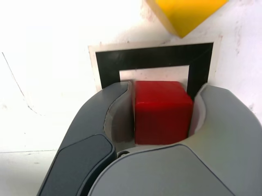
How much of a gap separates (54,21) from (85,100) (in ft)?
0.235

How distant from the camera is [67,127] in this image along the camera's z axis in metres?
0.173

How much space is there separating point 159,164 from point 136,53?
0.325 feet

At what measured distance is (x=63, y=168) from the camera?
0.063 meters

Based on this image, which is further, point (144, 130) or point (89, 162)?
point (144, 130)

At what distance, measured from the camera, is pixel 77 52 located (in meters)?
0.134

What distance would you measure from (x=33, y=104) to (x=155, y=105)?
124 millimetres

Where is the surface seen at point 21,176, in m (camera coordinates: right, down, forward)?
(-0.147, 0.106, 0.214)

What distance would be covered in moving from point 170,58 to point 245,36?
2.38 inches

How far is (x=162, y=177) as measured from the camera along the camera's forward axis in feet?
0.170

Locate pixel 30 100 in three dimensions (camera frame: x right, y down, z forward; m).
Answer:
(-0.098, 0.003, 0.157)

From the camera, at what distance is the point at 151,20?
12.2 cm

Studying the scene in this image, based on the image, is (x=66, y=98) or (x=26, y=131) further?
(x=26, y=131)

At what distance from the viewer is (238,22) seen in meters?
0.122

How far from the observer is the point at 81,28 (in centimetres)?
12.5

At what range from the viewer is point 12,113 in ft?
0.540

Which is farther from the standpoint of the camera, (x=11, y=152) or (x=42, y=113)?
(x=11, y=152)
